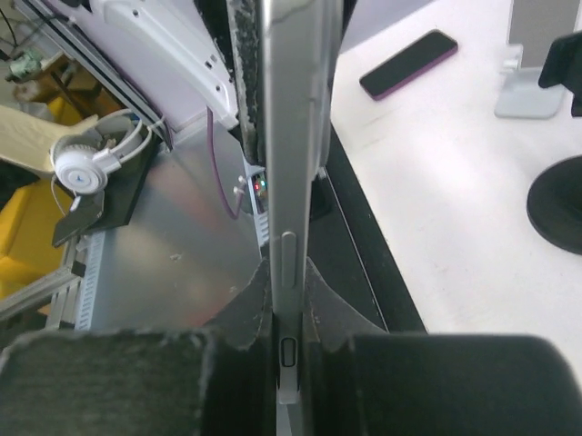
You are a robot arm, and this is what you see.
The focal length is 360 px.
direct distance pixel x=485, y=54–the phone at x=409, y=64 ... 10 centimeters
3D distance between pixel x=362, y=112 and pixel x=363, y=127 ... 4 centimeters
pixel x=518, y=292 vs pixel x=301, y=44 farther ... pixel x=518, y=292
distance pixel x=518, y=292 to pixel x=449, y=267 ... 7 centimeters
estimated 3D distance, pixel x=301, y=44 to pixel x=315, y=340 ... 5 centimeters
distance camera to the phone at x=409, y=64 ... 55 centimeters
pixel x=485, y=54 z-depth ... 51 centimeters
